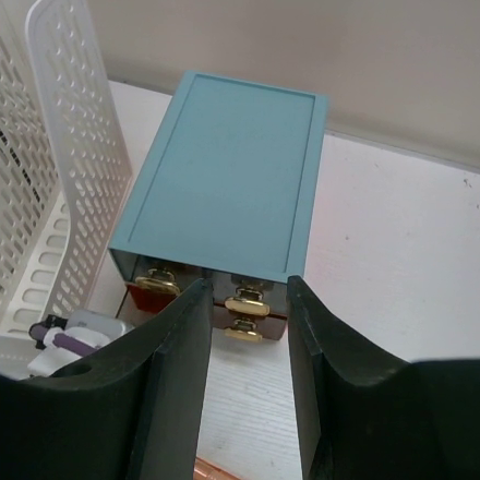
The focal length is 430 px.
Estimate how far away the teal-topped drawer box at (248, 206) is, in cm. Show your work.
Actual size ~ 16.0 cm
Edge pixels: (139, 174), (310, 225)
Size in the image = sqrt((310 - 139)**2 + (225 - 174)**2) = 178 px
Depth = focal length * actual size / size in the image = 430 * 16.0 / 178 = 38.7 cm
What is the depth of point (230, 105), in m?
0.45
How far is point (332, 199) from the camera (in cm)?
58.1
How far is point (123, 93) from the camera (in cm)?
65.1
